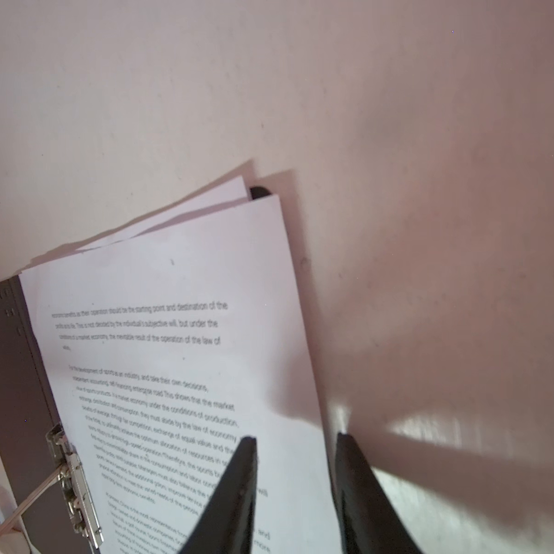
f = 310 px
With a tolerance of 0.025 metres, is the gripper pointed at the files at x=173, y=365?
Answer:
no
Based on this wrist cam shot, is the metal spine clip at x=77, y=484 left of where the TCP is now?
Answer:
yes
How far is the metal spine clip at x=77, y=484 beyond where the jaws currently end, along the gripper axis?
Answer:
0.082 metres
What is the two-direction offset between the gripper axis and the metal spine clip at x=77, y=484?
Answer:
left by 0.161 metres / down by 0.148 metres
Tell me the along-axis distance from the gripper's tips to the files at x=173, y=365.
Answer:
0.047 metres
